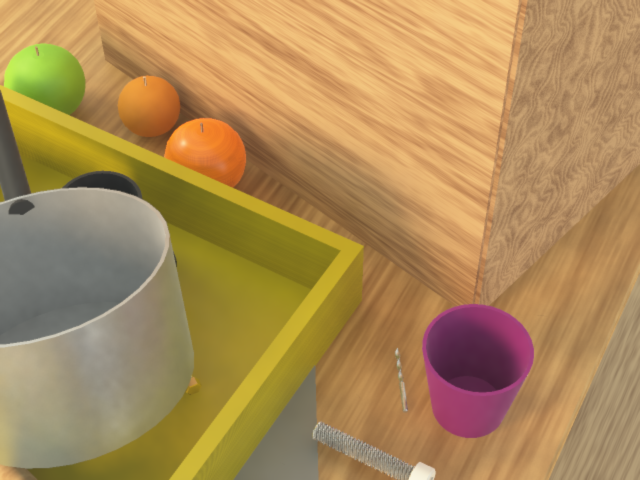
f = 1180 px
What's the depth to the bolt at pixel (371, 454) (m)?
approx. 0.915 meters
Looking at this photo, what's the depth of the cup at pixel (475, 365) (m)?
approx. 0.972 meters
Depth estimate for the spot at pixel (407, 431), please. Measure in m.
approx. 0.953 meters
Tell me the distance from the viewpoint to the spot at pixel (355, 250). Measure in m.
approx. 0.978 meters
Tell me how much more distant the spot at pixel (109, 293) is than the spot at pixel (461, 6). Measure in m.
approx. 0.193 meters
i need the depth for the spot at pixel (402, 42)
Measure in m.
approx. 0.873 meters
